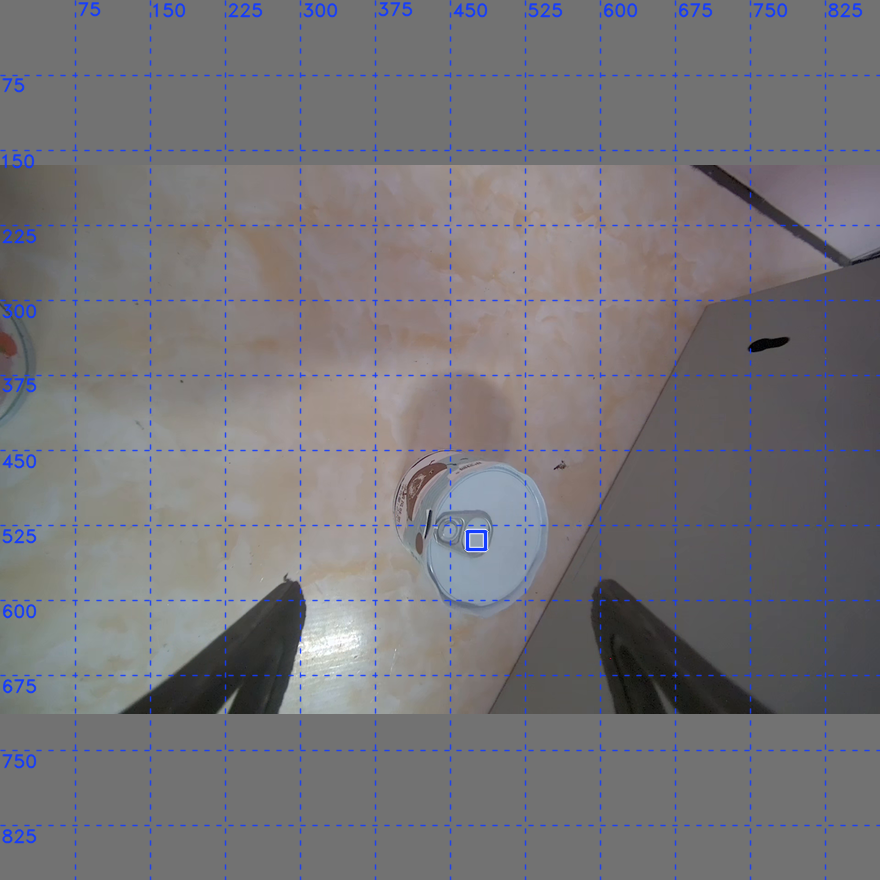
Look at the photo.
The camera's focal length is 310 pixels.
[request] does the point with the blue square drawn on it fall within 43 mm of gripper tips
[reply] no
